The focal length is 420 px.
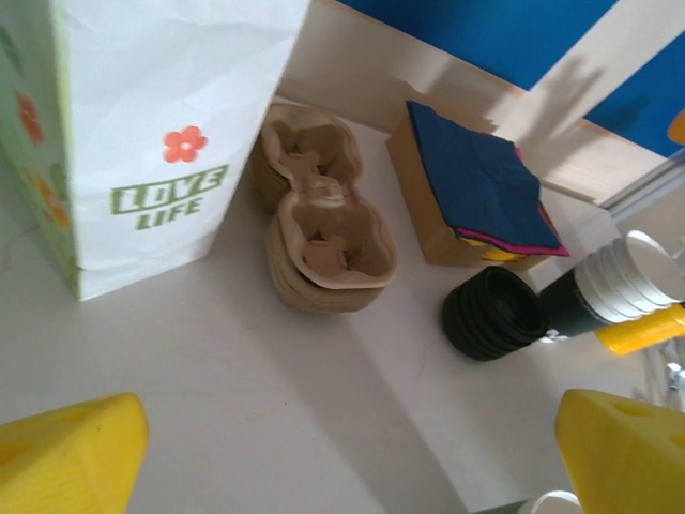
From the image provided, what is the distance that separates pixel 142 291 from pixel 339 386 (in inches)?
7.40

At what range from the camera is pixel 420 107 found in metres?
0.555

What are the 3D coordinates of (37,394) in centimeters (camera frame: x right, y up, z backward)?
(-20.3, -9.2, -27.7)

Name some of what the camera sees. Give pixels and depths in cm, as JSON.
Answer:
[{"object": "bag", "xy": [161, 130], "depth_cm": 21.5}, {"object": "brown pulp cup carrier", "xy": [321, 230], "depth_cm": 40.2}]

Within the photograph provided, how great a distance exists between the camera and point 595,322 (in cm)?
48.2

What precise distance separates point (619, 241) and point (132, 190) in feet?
1.559

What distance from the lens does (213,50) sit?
0.192 metres

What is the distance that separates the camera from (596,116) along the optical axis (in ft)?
2.239

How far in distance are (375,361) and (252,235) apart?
175 mm

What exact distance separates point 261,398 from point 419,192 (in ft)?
1.037

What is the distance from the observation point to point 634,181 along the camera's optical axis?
0.841m

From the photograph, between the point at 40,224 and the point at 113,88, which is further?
the point at 40,224

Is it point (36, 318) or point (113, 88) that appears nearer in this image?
point (113, 88)

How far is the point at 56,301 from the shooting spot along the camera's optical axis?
310 mm

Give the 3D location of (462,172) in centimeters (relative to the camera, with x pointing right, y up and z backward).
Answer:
(15.1, 10.5, -53.0)

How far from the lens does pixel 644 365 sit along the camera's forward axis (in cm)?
62.7

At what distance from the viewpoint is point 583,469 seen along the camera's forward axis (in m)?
0.084
